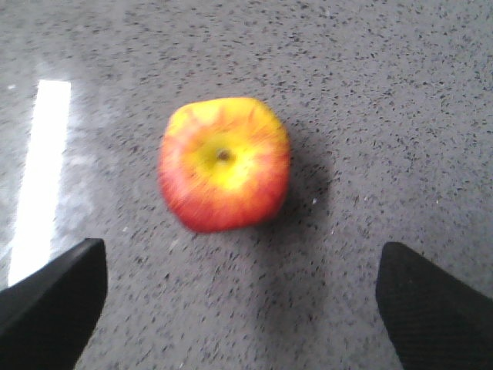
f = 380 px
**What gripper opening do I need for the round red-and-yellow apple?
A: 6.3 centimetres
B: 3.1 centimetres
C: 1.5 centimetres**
A

